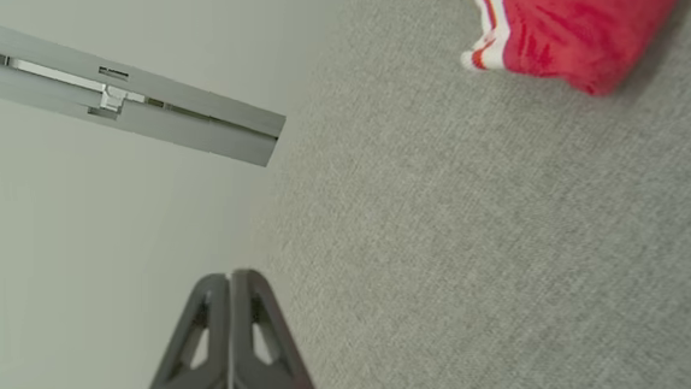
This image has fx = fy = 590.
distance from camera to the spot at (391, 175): 10.9 in.
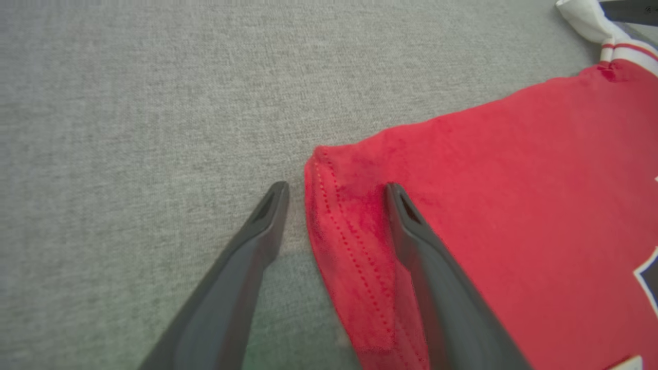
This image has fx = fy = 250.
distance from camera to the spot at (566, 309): 4.0 in.
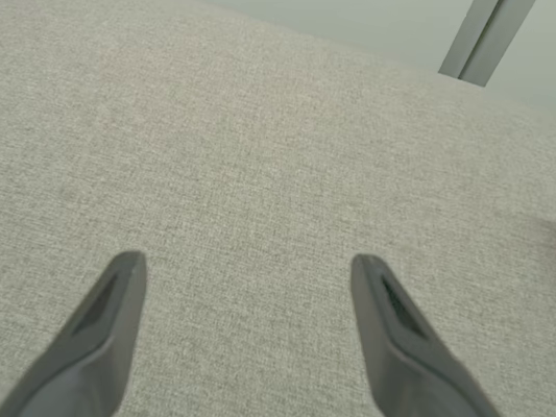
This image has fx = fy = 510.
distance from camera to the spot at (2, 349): 6.5 in.
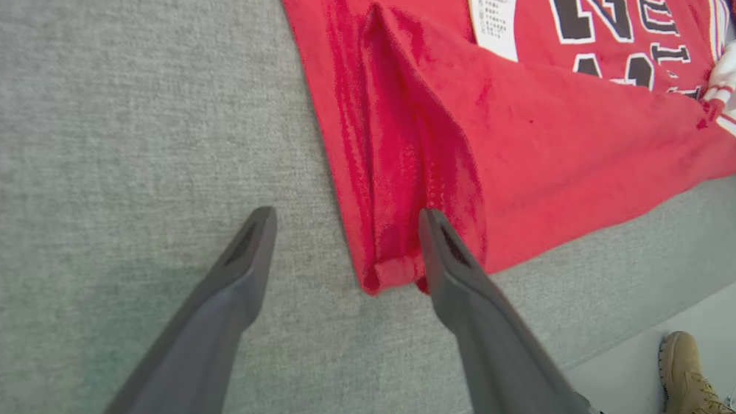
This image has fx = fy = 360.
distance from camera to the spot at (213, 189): 3.8 in.
